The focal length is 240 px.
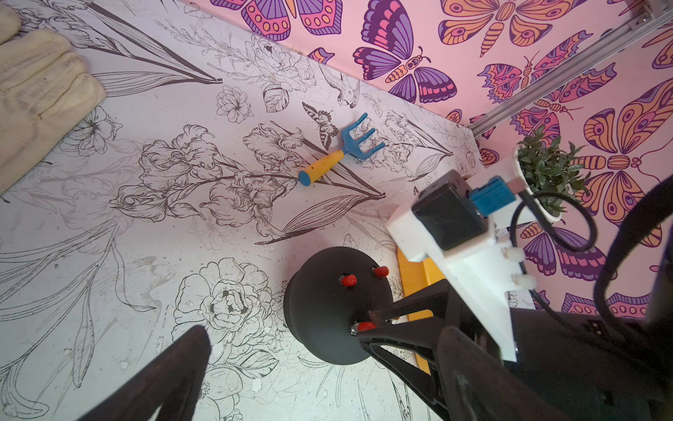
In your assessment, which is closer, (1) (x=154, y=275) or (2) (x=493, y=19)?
(1) (x=154, y=275)

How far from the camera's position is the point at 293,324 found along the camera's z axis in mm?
232

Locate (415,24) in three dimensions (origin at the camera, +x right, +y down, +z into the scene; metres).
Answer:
(0.191, -0.360, 0.496)

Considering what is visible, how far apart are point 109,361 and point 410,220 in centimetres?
28.3

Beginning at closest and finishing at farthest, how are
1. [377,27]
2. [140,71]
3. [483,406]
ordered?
[483,406] < [140,71] < [377,27]

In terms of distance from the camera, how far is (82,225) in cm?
23.3

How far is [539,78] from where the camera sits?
2.186 ft

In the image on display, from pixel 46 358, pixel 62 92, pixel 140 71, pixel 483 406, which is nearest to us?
pixel 483 406

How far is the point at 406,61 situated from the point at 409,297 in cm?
56.3

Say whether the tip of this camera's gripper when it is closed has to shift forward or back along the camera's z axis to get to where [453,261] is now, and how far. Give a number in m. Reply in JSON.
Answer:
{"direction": "forward", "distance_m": 0.029}

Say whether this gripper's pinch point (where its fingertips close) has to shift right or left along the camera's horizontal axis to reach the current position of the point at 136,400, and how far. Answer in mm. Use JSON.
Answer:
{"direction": "left", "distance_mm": 48}

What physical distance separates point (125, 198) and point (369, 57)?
0.537 m

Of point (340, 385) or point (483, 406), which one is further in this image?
point (340, 385)

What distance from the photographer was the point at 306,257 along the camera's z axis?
34.1 cm

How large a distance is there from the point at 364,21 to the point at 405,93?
24.0 cm

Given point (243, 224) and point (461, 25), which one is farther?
point (461, 25)

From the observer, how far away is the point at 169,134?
1.000ft

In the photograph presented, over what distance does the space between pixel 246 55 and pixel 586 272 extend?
0.897 m

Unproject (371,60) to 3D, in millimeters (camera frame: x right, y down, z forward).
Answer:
(109, -324, 557)

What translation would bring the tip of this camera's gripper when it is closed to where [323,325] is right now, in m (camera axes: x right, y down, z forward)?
(-0.001, 0.053, 0.123)

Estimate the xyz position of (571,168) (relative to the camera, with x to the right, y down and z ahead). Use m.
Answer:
(0.498, -0.072, 0.474)

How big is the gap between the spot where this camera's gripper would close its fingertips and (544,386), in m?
0.122

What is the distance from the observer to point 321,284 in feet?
0.762

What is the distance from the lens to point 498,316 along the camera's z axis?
131 mm

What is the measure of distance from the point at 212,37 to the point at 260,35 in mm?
98

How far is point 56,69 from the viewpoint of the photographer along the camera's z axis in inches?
10.10

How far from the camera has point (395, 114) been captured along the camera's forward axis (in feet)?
1.942
